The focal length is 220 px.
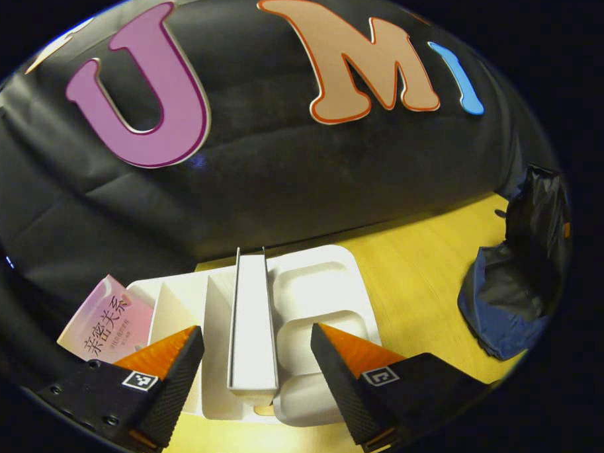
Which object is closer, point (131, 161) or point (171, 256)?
point (131, 161)

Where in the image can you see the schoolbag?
(506, 303)

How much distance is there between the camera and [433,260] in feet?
1.402

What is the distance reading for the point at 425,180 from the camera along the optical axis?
435mm

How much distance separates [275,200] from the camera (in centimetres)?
38.8

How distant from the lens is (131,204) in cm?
31.2

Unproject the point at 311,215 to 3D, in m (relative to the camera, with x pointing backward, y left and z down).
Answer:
(-0.432, -0.021, -0.024)

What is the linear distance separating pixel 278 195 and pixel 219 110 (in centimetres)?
19.8

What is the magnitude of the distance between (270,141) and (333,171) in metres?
0.127

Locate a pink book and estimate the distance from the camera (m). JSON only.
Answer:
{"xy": [109, 323], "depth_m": 0.157}

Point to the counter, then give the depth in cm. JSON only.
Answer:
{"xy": [413, 270], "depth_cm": 42.1}

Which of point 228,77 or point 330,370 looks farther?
point 228,77

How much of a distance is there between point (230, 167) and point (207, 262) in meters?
0.281

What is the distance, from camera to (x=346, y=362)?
0.087m

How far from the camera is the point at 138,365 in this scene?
58 millimetres

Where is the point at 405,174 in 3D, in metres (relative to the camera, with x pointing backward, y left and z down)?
(-0.410, -0.230, -0.126)

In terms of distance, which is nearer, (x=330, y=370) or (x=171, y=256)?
(x=330, y=370)

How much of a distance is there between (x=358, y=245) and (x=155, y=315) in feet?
1.482

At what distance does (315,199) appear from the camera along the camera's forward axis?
1.327 feet

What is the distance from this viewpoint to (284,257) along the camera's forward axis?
0.255 meters
